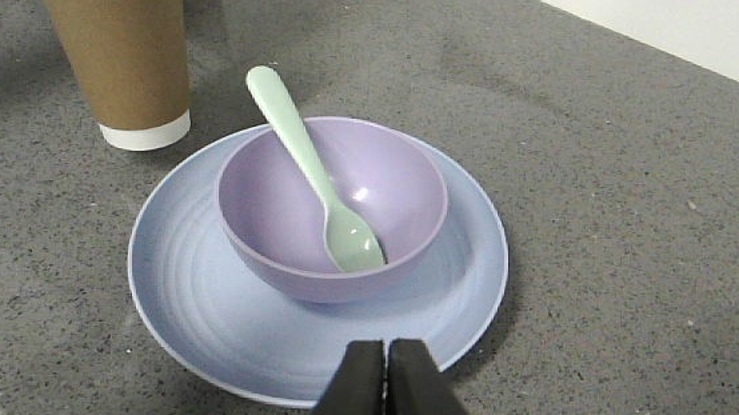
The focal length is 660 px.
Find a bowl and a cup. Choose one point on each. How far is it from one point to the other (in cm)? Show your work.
Bowl: pixel (384, 176), depth: about 43.2 cm
Cup: pixel (112, 0), depth: about 35.5 cm
Difference across the image: about 16.8 cm
Depth difference = 43.2 - 35.5 = 7.7 cm
Straight-line distance = sqrt(difference across the image^2 + depth difference^2) = sqrt(16.8^2 + 7.7^2) = 18.5 cm
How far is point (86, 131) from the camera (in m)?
0.477
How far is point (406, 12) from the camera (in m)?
0.635
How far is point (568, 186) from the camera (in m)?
0.479
